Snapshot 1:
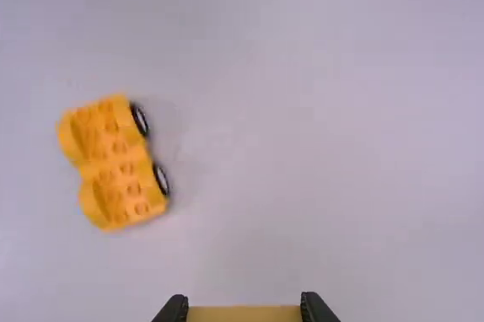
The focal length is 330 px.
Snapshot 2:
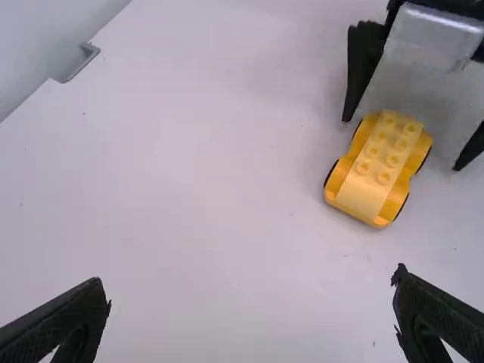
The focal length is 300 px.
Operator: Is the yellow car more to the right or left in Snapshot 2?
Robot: right
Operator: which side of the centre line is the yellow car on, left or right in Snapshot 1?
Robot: left
